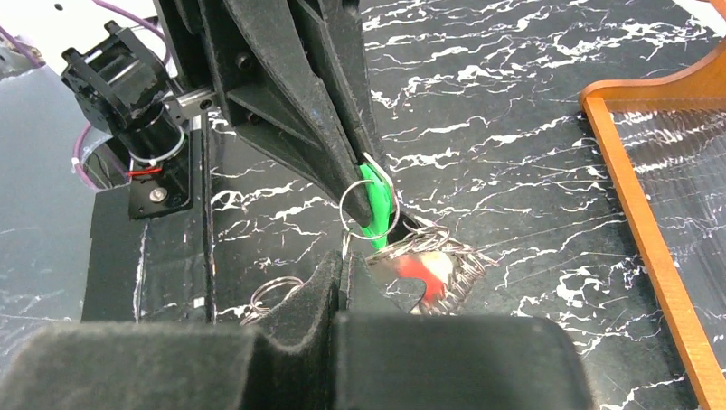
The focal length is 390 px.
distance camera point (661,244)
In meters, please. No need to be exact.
0.34 m.
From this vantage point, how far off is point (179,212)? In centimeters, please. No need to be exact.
43 cm.
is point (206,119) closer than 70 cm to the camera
Yes.
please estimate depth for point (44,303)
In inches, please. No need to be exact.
15 in.
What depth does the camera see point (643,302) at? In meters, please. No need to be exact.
0.34 m.
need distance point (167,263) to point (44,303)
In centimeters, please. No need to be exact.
12 cm.
